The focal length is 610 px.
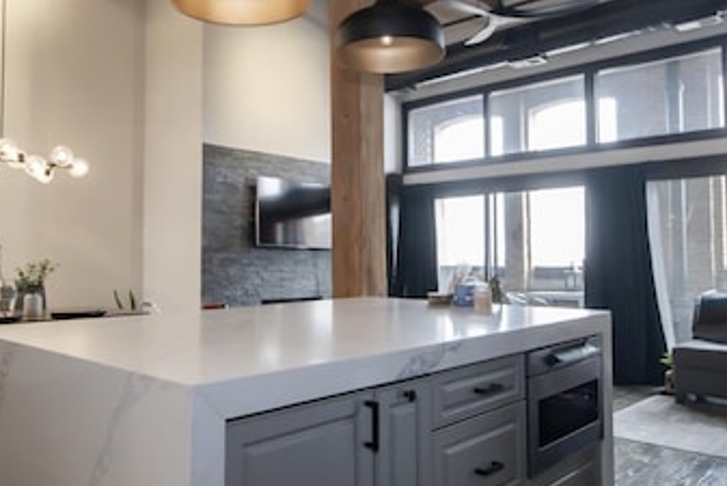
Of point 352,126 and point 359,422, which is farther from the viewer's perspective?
point 352,126

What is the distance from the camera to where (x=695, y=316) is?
5.86 meters

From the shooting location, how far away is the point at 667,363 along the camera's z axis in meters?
6.03

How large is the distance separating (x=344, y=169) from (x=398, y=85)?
3645 mm

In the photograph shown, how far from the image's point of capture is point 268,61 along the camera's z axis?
690cm

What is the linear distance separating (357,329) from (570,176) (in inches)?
223

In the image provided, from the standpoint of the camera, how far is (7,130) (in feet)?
17.7

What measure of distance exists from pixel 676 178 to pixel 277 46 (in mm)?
4515

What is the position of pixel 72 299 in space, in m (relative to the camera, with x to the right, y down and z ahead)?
(-2.81, 0.53, 5.87)

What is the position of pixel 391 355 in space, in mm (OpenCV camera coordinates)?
(67, 272, 1502)

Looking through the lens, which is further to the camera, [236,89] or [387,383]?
[236,89]

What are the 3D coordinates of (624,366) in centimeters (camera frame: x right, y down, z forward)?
(267, 125, 637)

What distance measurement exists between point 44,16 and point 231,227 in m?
2.65

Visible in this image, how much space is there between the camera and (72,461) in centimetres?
139

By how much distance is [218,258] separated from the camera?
622 centimetres

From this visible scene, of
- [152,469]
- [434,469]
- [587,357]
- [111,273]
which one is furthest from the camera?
[111,273]

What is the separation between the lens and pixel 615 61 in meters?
6.59

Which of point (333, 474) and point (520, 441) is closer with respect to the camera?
point (333, 474)

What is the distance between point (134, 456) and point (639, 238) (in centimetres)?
615

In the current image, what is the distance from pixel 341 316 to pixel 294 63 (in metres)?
5.48

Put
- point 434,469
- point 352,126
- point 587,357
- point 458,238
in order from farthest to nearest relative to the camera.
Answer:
point 458,238 > point 352,126 > point 587,357 > point 434,469

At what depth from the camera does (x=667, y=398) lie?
5.53 metres

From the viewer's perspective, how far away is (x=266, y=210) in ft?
21.8
